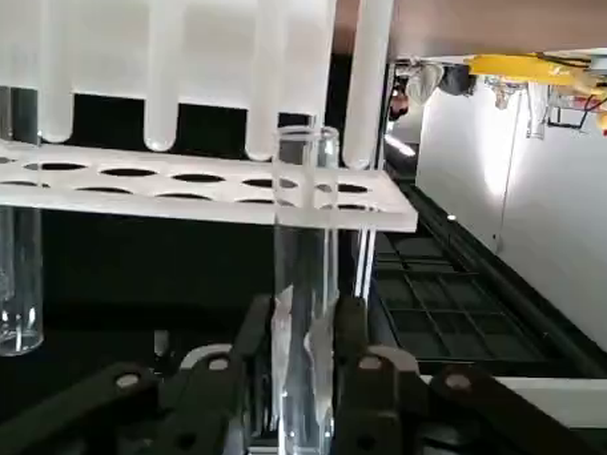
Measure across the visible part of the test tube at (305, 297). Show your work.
Real span ≈ 1.6 cm
Edges: (276, 297), (337, 297)
Span in the image = 337 - 276 = 61 px
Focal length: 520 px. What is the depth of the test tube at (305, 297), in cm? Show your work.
Depth = focal length × real span / span in the image = 520 × 1.6 / 61 = 13.6 cm
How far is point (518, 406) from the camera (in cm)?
9.5
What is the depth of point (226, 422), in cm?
9.2
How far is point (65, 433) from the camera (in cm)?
8.9
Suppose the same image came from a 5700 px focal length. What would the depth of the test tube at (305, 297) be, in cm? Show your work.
Depth = focal length × real span / span in the image = 5700 × 1.6 / 61 = 149.5 cm
